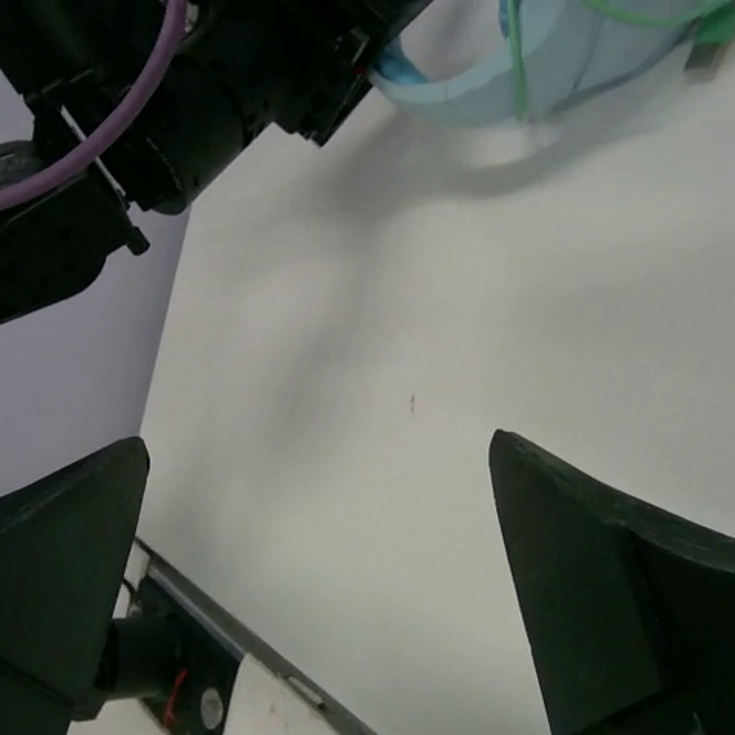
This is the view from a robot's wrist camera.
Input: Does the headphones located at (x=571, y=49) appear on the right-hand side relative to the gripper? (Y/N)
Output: Y
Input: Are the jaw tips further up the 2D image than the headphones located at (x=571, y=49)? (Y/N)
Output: N
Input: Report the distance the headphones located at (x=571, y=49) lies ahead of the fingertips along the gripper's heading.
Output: 204 mm
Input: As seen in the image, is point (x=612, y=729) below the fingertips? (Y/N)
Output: Y
